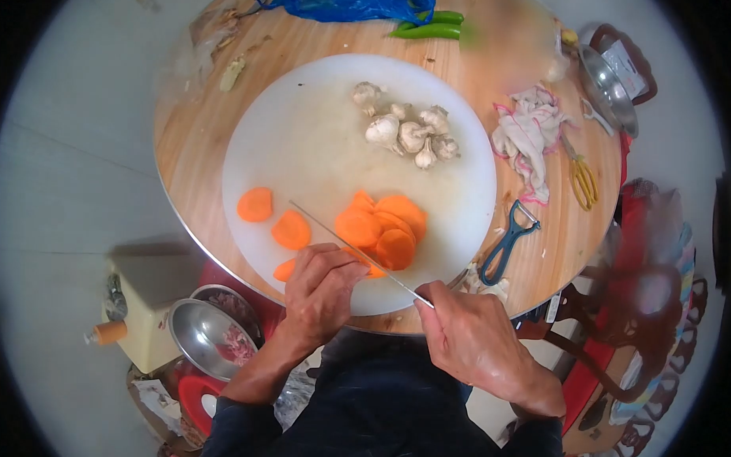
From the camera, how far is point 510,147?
33.2cm

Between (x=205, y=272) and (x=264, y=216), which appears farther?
(x=205, y=272)

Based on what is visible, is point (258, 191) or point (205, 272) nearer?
point (258, 191)

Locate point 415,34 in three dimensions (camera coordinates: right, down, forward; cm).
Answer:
(10.6, -40.1, 37.6)

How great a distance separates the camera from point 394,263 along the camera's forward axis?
31.2cm

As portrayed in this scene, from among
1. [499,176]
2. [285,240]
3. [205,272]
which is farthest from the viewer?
[205,272]

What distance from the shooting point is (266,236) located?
32.6 cm

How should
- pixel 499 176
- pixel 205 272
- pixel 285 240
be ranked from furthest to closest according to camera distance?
pixel 205 272 > pixel 499 176 > pixel 285 240

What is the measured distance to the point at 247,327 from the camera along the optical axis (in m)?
0.541

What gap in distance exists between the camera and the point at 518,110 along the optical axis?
0.355 m

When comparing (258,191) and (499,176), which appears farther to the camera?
(499,176)

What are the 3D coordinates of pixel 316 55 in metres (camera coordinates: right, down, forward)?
(-0.095, -0.344, 0.387)

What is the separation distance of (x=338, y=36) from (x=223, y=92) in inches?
10.35

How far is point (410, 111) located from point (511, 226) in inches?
9.57

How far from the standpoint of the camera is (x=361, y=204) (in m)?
0.314

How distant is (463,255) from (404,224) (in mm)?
103

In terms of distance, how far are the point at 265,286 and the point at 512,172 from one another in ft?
1.480

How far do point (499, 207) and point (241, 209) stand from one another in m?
0.407

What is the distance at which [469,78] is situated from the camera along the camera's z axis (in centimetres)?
37.8

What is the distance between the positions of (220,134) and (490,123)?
0.491 m

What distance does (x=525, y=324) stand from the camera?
2.088 feet

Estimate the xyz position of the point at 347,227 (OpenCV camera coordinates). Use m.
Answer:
(-0.023, -0.001, 0.313)

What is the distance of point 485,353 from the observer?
6.75 inches
